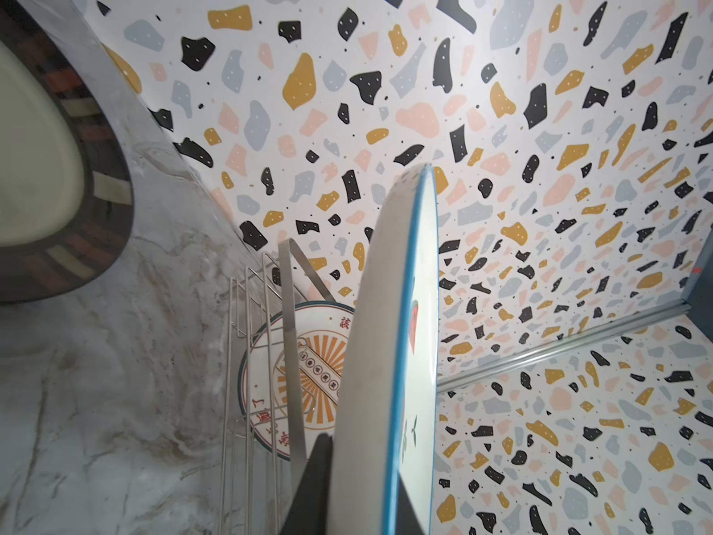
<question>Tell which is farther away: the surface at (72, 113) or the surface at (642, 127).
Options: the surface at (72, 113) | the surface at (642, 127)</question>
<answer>the surface at (642, 127)</answer>
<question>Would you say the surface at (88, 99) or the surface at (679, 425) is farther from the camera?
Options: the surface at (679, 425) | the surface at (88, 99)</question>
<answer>the surface at (679, 425)</answer>
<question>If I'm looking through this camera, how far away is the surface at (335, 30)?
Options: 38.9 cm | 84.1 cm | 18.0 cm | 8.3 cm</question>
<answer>38.9 cm</answer>
